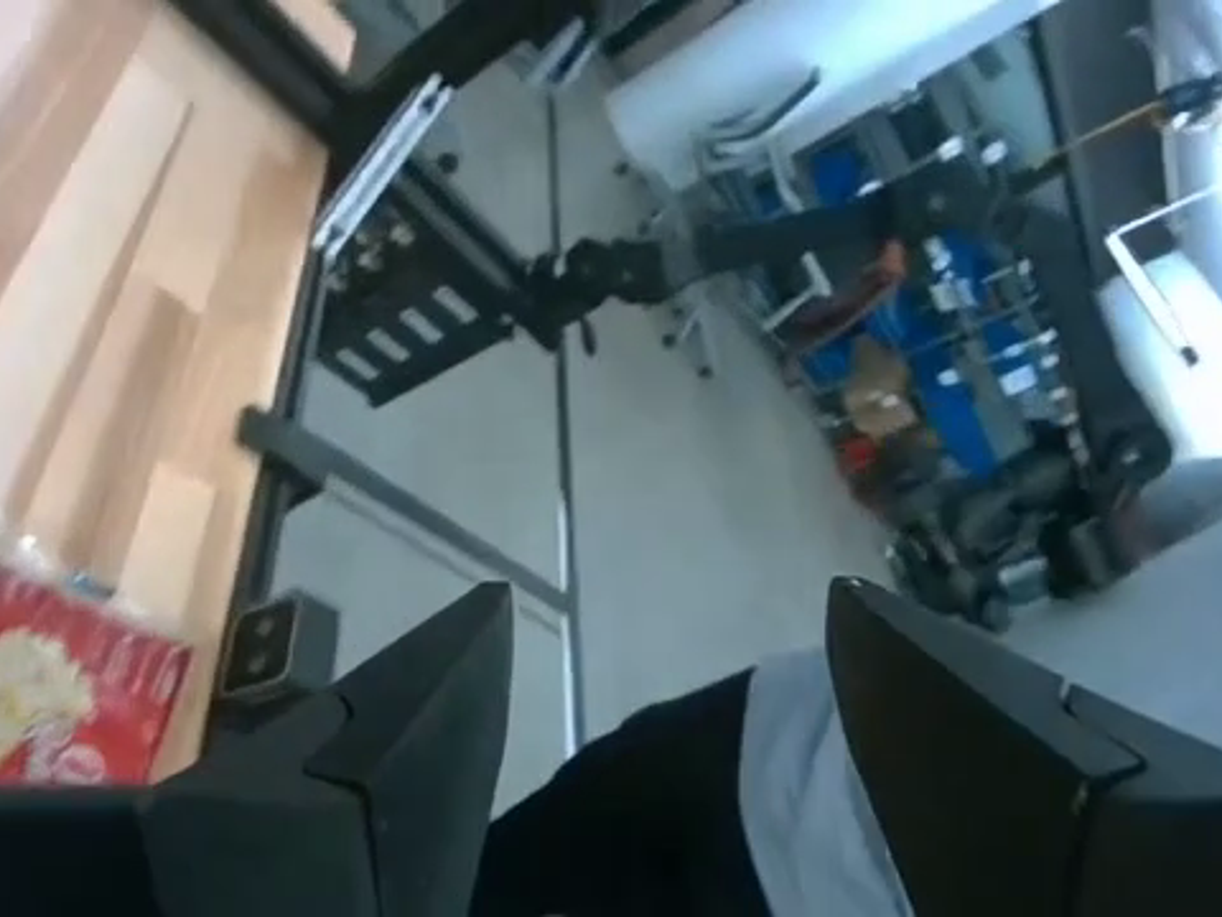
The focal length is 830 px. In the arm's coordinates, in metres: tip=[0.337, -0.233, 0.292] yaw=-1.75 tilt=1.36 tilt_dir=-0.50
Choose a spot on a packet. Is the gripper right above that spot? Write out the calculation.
Packet: pixel (6, 689)
Spot straight below the gripper: left of the picture
Error right in the picture ~ 0.013 m
Error up in the picture ~ 0.097 m
Picture right, in the arm's axes = (cos(yaw), sin(yaw)) = (cos(-1.75), sin(-1.75)) = (-0.178, -0.984)
Picture up, in the arm's axes = (-sin(yaw), cos(yaw)) = (0.984, -0.178)
Move = error right * picture right + error up * picture up = 0.013 * (-0.178, -0.984) + 0.097 * (0.984, -0.178) = (0.093, -0.030) m
Target = tip + move = (0.337, -0.233) + (0.093, -0.030) = (0.430, -0.263) m
Distance to move = sqrt(0.093**2 + (-0.030)**2) = 0.098 m
Lined up (within 0.02 m)? 0.098 >= 0.02, so no
